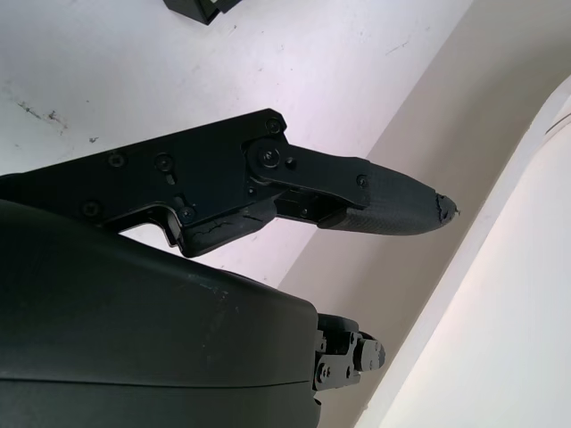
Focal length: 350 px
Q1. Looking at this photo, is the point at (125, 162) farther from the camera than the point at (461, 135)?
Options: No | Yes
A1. No

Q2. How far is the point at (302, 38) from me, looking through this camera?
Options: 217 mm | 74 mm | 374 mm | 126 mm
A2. 374 mm

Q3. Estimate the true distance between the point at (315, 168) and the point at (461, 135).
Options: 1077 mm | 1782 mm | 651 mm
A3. 1077 mm

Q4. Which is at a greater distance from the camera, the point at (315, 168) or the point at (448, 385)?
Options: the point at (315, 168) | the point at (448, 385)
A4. the point at (448, 385)

